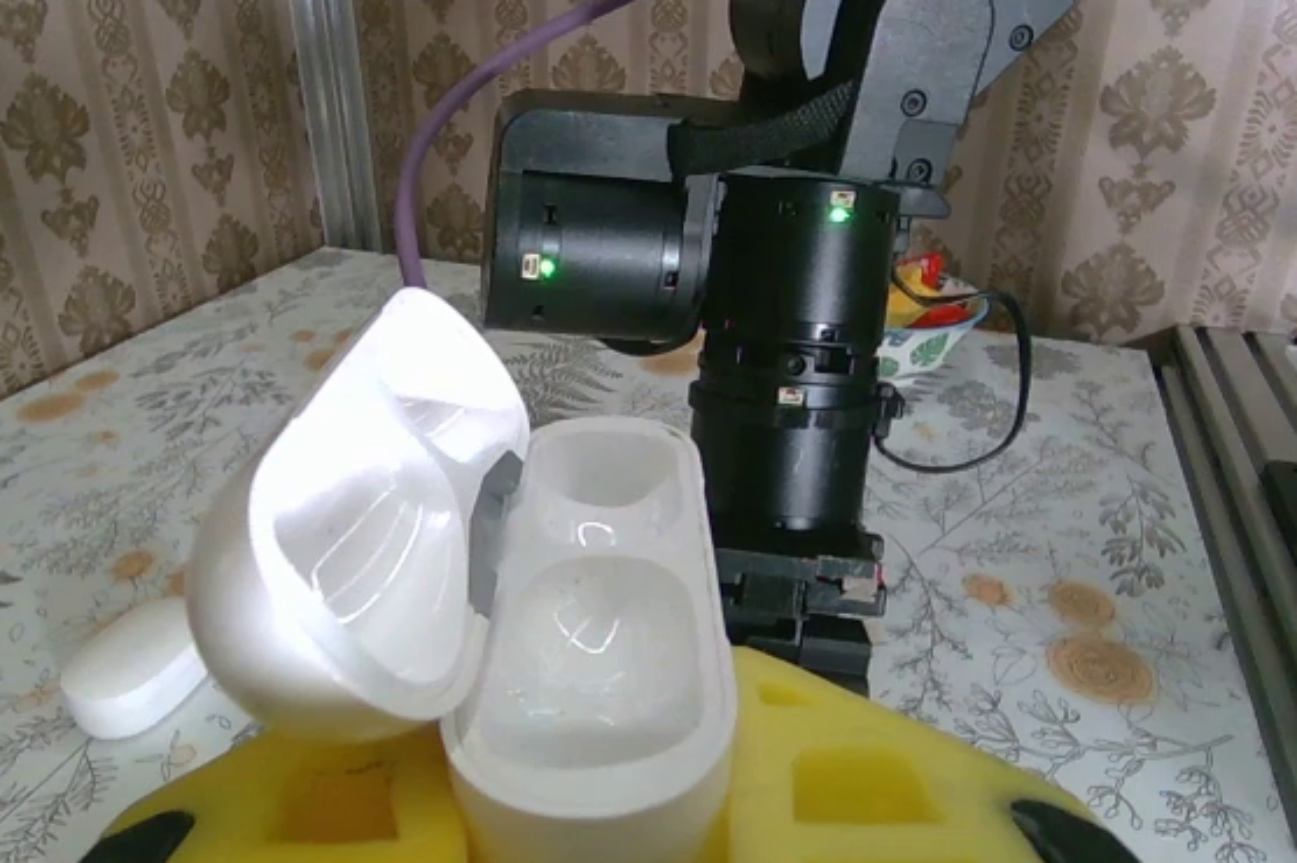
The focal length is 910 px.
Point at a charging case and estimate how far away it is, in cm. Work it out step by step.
Position in the image: (418, 563)
Opposite edges: (287, 423), (723, 796)
Size in pixels = sqrt((723 - 287)^2 + (796 - 423)^2) = 574 px
Real size ≈ 4.1 cm
Distance = focal length * real size / size in pixels = 910 * 4.1 / 574 = 6.5 cm
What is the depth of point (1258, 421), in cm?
53.1
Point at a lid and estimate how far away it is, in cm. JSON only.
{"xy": [397, 453], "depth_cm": 7.8}
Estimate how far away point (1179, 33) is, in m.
0.594
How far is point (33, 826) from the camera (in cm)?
30.8
